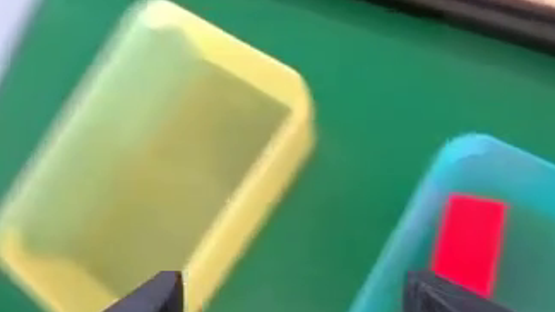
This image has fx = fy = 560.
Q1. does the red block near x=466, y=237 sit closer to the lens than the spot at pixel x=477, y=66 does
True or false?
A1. true

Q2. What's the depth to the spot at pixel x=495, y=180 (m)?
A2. 0.303 m

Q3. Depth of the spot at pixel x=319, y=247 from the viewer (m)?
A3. 0.358 m

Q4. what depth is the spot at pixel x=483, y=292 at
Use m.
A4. 0.294 m

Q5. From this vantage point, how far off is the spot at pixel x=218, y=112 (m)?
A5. 0.406 m

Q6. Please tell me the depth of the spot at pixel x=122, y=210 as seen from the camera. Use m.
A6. 0.406 m

